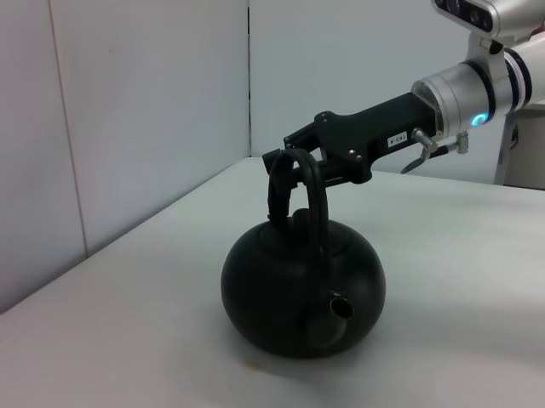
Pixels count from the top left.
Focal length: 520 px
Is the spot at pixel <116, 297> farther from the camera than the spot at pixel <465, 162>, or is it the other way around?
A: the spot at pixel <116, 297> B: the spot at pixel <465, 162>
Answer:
B
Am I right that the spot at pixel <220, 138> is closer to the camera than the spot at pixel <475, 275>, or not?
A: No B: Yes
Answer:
A
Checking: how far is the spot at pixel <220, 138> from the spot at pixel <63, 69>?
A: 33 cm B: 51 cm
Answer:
A
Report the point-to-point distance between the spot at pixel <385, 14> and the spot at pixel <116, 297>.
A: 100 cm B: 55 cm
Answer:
B
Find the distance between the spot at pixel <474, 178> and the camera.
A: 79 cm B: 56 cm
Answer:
A
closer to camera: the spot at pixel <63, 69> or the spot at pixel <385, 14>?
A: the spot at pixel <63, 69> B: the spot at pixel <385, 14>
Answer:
A
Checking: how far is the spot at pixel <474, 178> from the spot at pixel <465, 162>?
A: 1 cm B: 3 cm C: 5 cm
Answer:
B
